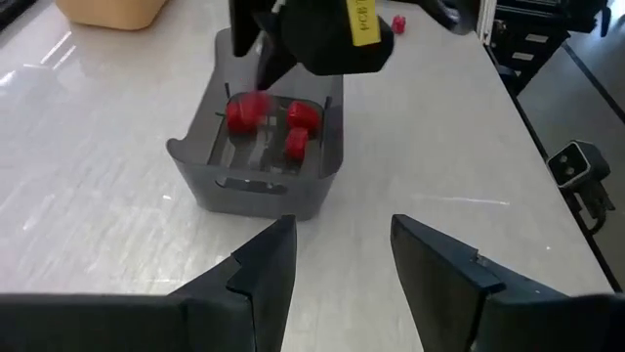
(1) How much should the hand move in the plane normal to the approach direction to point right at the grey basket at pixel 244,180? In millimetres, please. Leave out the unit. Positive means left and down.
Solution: (65, 29)
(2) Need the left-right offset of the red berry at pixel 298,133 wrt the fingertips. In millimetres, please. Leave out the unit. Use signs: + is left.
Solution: 29
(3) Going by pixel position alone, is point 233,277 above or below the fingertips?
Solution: below
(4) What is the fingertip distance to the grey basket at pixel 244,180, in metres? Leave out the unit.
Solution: 0.15
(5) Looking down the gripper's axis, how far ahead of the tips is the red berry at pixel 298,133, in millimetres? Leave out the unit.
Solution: 246
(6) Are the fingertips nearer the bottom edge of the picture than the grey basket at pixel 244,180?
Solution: yes
